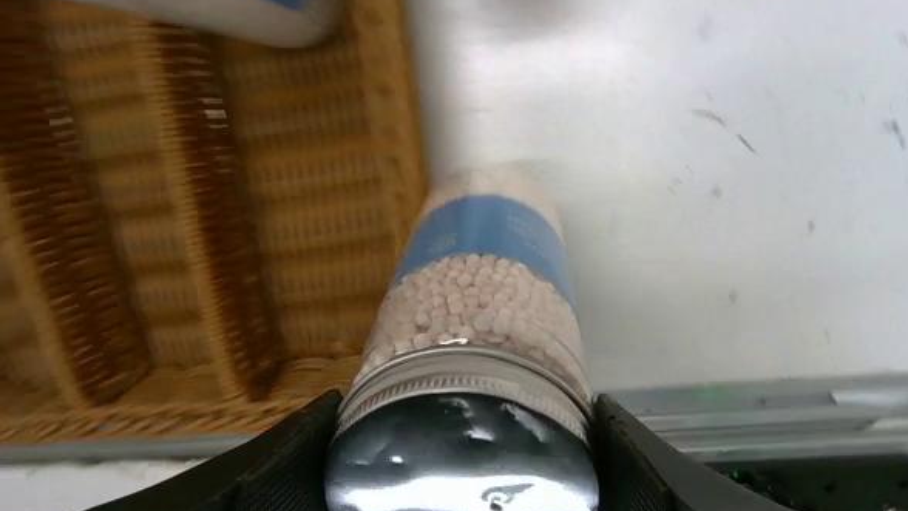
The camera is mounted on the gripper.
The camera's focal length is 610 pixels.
Euclidean distance to the wicker tray @ (210,196) from fingertips: 8 in
